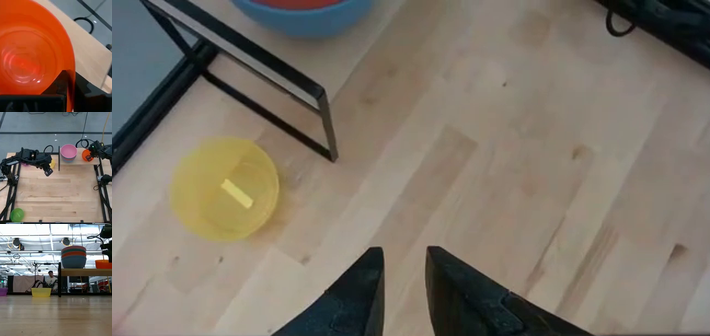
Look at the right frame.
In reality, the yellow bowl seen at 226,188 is 12.3 cm wide.
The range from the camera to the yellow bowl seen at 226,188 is 43.1 cm.
